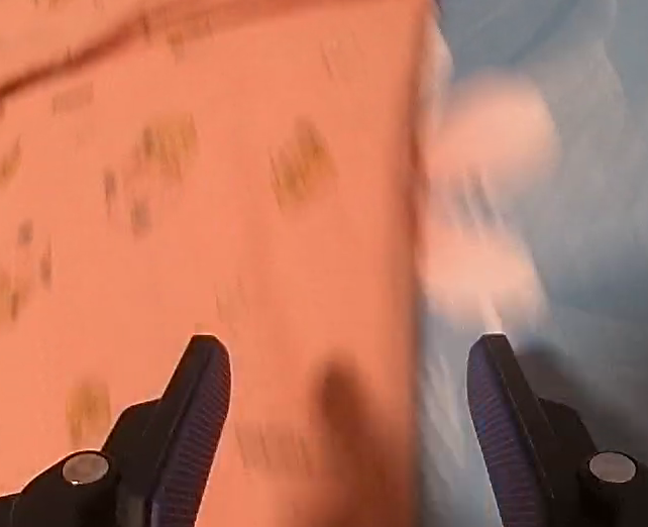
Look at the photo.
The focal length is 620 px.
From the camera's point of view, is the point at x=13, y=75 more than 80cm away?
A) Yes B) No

B)

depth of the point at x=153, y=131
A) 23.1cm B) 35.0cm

A)

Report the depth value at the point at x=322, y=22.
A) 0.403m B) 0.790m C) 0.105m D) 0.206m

D)

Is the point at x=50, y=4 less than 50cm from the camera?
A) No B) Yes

B)

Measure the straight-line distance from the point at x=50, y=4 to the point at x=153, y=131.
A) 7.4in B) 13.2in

A)

